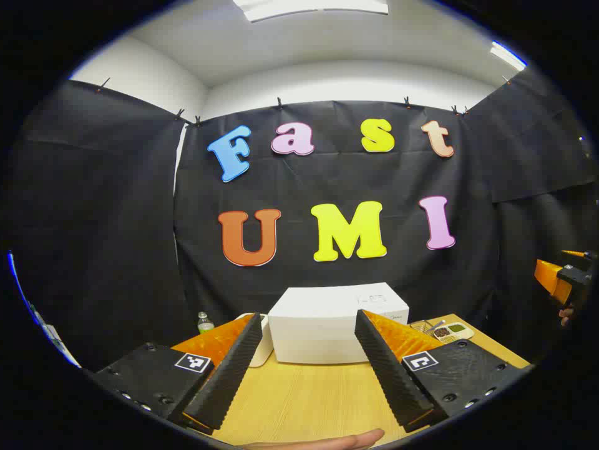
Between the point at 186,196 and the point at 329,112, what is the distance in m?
0.912

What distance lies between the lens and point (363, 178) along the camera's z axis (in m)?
0.867

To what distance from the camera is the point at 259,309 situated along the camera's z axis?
0.855m

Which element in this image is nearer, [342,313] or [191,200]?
[342,313]

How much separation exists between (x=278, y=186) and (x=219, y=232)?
1.229 ft

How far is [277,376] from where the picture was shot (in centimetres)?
42.0

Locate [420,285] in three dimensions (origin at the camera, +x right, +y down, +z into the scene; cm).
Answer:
(56.4, 32.0, 77.5)

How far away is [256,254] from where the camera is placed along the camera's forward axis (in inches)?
34.71

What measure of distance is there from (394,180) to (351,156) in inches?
9.50

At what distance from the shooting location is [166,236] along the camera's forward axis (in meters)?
0.862

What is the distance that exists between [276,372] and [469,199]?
1211mm

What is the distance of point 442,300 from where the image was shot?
743 mm

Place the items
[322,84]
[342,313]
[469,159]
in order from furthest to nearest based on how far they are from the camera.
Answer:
[322,84], [469,159], [342,313]

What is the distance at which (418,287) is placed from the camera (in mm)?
775

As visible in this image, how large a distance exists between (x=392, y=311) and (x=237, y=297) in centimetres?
70.4

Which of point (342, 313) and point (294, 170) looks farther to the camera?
point (294, 170)

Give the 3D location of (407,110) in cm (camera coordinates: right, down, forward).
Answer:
(62.1, -77.2, 87.1)

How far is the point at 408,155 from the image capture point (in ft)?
2.763

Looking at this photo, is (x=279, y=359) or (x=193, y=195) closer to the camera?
(x=279, y=359)

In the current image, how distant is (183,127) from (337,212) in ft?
3.598

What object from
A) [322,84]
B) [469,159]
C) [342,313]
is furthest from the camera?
[322,84]

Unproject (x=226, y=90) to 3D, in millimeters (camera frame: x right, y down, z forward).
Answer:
(-593, -1204, 1168)

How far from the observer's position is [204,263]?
883 millimetres
